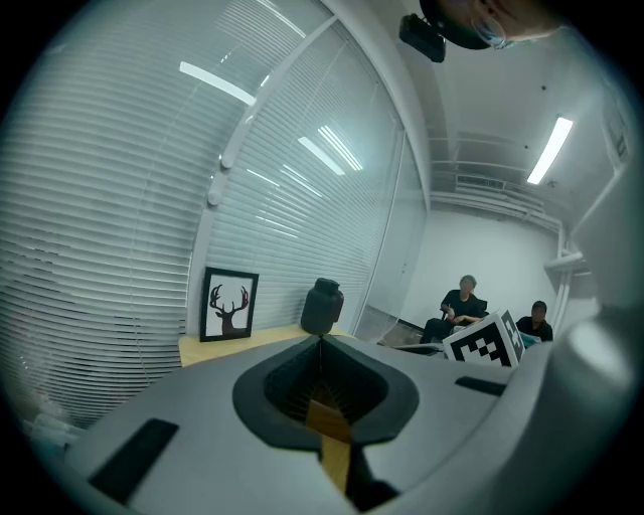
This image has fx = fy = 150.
The spot at [273, 284] nearer to the lens than the spot at [409, 254]? Answer yes or no. Answer: yes
Which one's nearer, the spot at [461, 246] or the spot at [189, 199]? Answer: the spot at [189, 199]
What is the depth value of the spot at [312, 246]? Answer: around 63.4 centimeters
Of the spot at [311, 225] and the spot at [447, 260], which one is farther from the camera? Answer: the spot at [447, 260]
